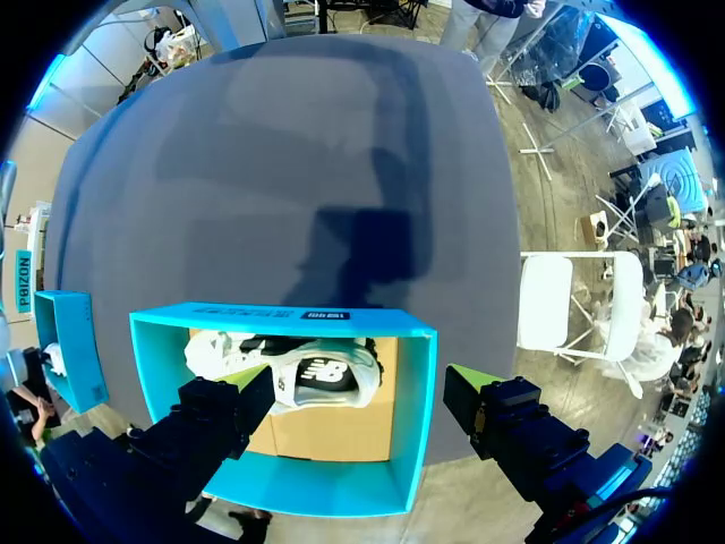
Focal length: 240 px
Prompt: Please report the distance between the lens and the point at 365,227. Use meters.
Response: Close to 0.357 m.

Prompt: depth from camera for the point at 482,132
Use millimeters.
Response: Approximately 373 mm.

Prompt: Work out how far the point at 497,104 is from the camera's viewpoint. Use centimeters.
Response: Its depth is about 119.5 cm.

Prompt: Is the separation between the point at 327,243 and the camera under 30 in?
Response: Yes.

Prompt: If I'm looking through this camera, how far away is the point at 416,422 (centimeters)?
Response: 24.3 cm, roughly.

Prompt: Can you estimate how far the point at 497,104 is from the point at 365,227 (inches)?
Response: Estimated: 69.4 in.

